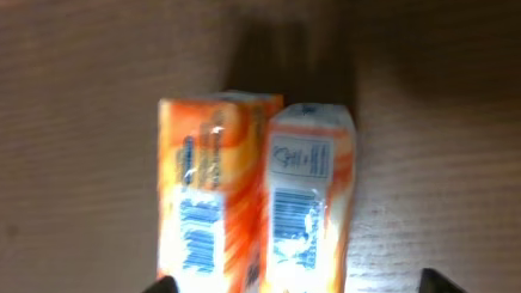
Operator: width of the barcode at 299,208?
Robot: That'd be about 1.4 cm.
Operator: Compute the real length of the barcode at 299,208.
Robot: around 2.3 cm
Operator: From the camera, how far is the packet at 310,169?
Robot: Approximately 10.8 cm.
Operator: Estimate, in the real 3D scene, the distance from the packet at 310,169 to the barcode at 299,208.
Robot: Straight line: 1.2 cm.
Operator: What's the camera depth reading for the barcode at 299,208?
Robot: I'd estimate 11.0 cm.
